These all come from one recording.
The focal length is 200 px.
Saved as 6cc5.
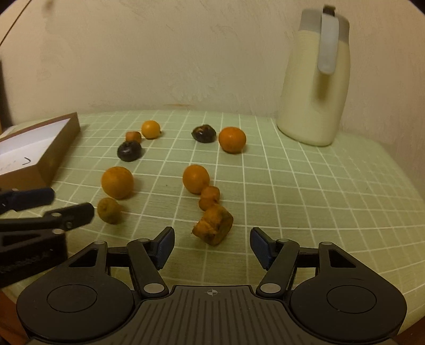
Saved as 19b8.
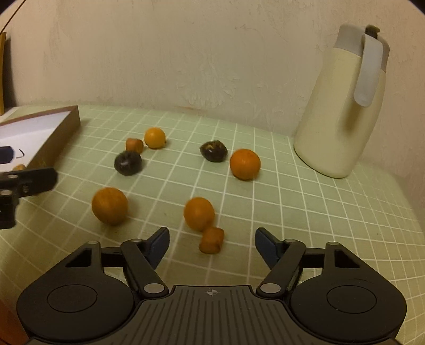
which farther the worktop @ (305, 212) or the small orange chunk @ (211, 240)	The worktop.
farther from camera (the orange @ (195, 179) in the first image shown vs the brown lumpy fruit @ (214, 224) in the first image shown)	The orange.
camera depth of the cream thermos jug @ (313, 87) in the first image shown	11 in.
